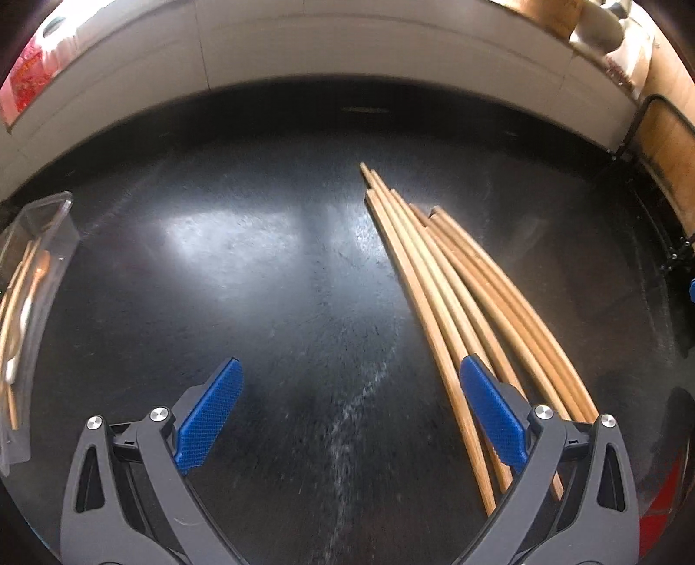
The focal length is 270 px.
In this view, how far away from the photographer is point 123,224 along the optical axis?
163 mm

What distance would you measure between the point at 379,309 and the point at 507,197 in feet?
0.54

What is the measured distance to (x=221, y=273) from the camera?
14.6cm

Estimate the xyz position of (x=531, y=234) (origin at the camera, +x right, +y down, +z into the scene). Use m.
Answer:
(0.150, -0.039, 0.178)

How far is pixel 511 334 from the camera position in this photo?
13.3 cm

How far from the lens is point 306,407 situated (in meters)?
0.12

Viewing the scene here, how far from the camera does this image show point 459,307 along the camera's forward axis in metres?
0.14

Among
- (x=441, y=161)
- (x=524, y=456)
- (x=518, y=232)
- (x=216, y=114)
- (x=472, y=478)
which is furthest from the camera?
(x=216, y=114)

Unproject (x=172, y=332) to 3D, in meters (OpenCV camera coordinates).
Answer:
(-0.100, 0.029, 0.126)

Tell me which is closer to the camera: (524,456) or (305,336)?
(524,456)

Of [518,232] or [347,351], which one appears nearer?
[347,351]

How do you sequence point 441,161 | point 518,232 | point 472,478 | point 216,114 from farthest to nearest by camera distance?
point 216,114, point 441,161, point 518,232, point 472,478

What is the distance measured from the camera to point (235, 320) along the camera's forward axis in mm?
133

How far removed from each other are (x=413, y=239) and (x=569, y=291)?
0.14 meters

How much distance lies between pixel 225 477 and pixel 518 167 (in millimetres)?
354

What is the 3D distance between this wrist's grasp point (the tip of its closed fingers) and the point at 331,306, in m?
0.03

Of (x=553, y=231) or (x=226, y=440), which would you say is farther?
(x=553, y=231)

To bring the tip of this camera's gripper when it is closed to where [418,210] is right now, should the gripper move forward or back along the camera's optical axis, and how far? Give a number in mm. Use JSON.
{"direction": "forward", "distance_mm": 47}

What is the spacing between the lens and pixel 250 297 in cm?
14.0

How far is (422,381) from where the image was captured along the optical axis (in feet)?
0.41

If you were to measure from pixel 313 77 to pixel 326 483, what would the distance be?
0.34 metres

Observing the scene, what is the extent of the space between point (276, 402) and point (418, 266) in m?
0.11

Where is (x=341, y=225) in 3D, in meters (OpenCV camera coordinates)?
(-0.004, -0.036, 0.167)

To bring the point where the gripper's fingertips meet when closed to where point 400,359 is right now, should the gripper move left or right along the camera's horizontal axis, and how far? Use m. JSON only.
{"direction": "right", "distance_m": 0.026}

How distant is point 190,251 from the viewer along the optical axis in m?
0.15

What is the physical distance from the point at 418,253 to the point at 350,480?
0.13 meters

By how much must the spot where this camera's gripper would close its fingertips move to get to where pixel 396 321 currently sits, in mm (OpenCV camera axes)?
(26, -14, 8)
